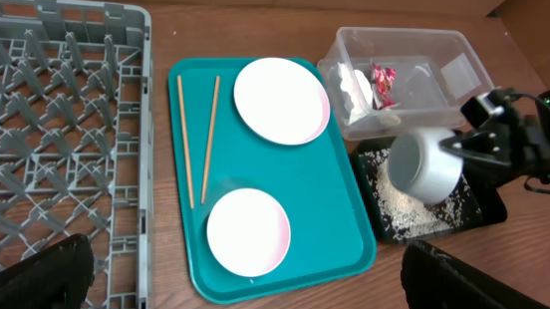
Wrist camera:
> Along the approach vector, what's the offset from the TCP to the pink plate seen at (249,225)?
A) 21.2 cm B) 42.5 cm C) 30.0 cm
C) 30.0 cm
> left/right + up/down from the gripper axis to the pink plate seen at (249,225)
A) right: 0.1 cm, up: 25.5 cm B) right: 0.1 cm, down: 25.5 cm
B) right: 0.1 cm, down: 25.5 cm
